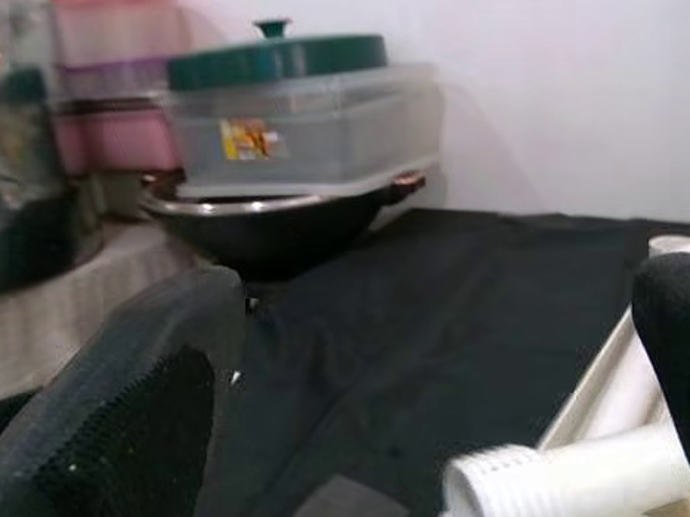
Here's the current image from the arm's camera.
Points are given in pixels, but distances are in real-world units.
The spot at (204, 403) and the spot at (498, 207): distance?
68.8 centimetres

Find the depth of the spot at (488, 368).
43.2 centimetres

What's the camera's distance to the spot at (163, 254)?
75.6 centimetres

